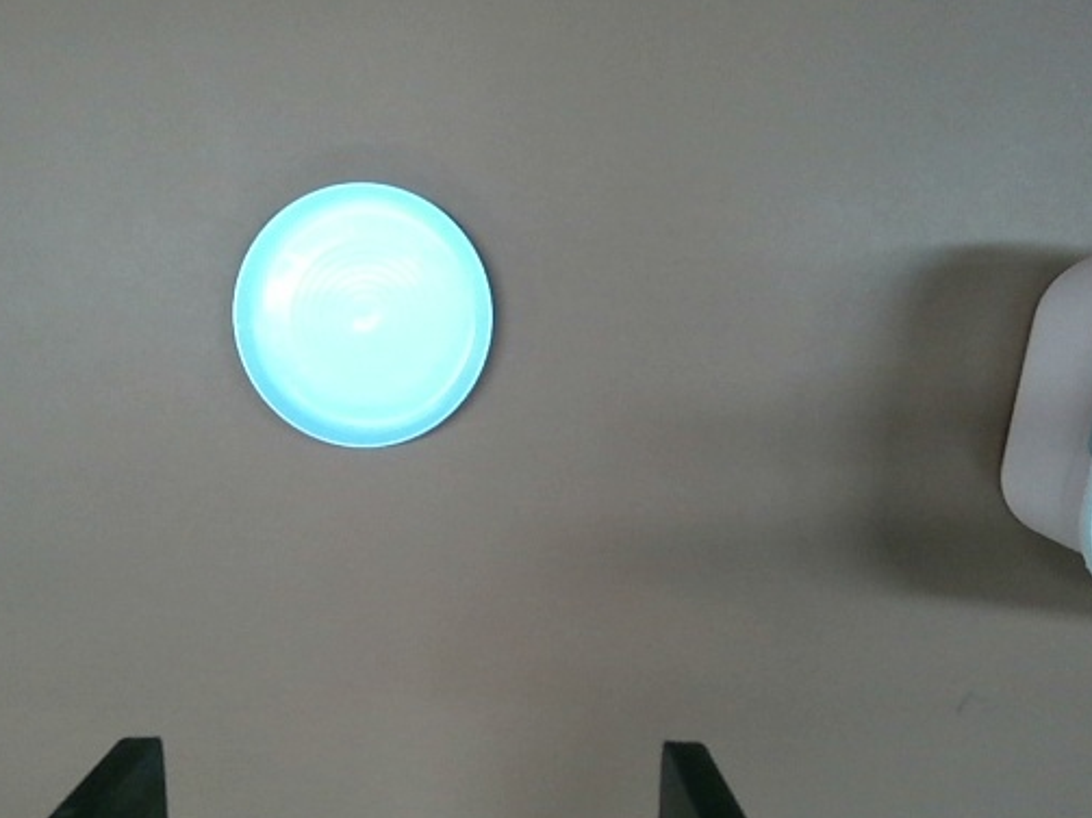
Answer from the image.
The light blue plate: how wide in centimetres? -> 18.5
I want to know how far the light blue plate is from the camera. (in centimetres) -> 60.2
